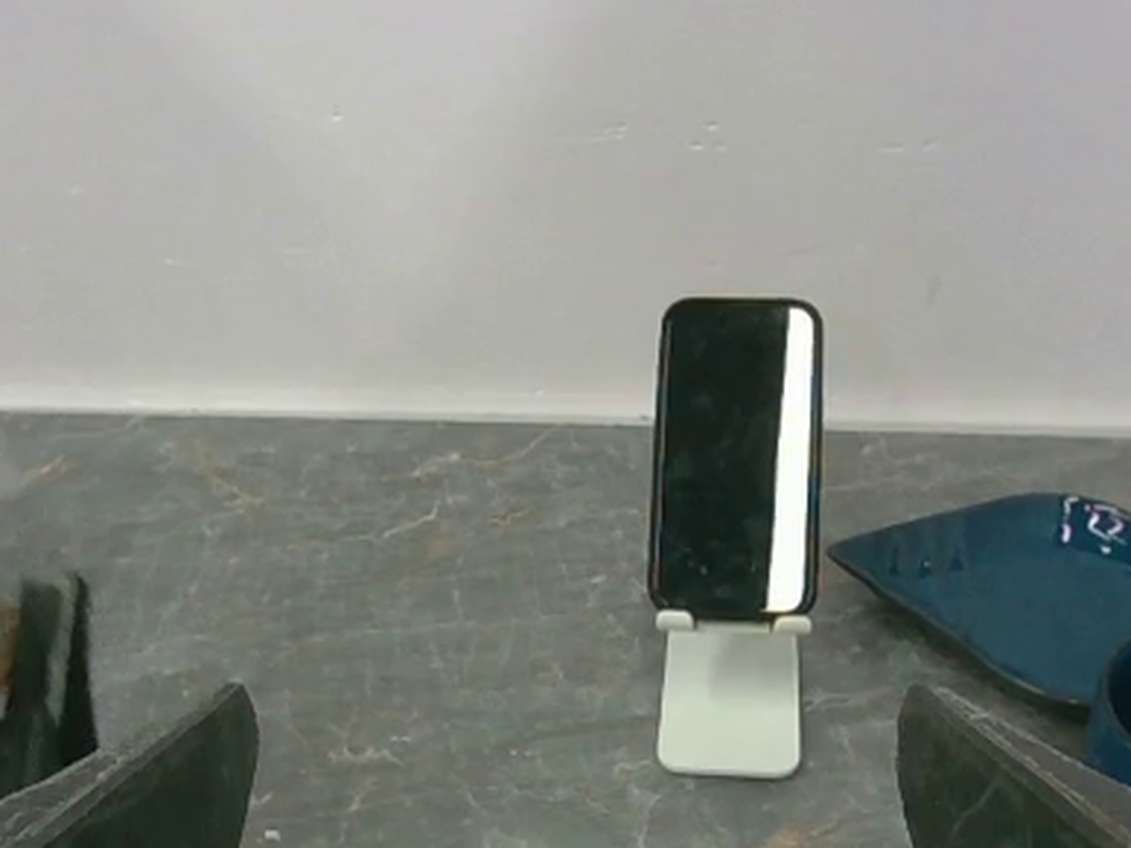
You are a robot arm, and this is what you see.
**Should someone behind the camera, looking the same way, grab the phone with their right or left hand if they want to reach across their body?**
Left

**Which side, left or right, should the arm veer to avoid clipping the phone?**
Left

